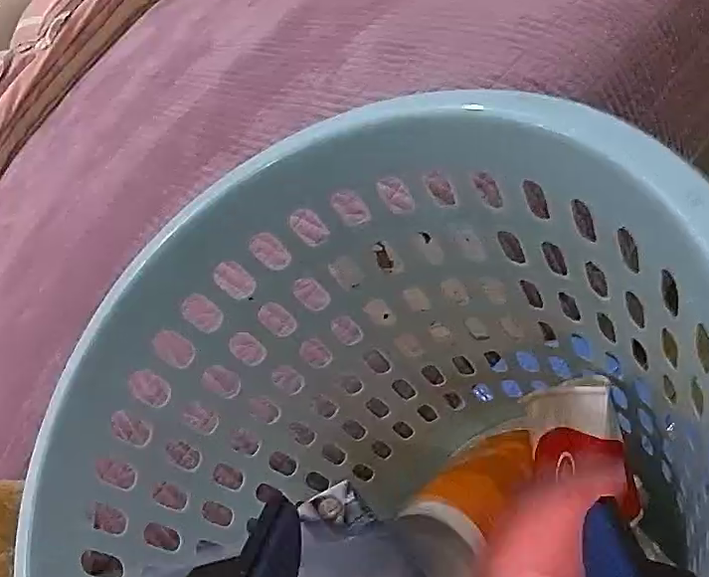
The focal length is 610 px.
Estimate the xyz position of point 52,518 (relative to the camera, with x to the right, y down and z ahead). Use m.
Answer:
(-0.125, 0.086, 0.213)

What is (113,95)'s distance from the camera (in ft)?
3.577

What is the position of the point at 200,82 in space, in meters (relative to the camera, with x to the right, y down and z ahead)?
(-0.228, -0.299, 0.836)

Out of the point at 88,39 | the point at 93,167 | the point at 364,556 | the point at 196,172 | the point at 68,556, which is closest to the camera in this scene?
the point at 68,556

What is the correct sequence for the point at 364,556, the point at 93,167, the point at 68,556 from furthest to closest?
the point at 93,167
the point at 364,556
the point at 68,556

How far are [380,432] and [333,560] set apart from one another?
102mm

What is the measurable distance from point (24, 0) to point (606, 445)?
7.115 ft

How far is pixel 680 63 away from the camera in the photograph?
0.524 metres

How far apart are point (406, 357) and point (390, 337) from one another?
0.018 m

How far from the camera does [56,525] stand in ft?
0.697

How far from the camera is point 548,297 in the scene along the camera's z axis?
0.825 feet

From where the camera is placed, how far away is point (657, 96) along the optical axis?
0.517 m

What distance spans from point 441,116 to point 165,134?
0.672 m

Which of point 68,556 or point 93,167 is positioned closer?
point 68,556

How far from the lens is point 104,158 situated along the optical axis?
2.929 feet

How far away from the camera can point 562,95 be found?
18.24 inches

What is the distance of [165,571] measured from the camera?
24.3 centimetres

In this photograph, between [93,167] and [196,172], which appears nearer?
[196,172]

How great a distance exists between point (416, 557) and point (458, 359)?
0.107 metres

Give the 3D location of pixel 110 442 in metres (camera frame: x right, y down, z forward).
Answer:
(-0.107, 0.062, 0.245)

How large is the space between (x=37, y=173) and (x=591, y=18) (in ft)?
3.500

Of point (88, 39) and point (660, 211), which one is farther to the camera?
point (88, 39)

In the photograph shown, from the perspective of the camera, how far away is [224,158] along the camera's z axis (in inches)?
25.62
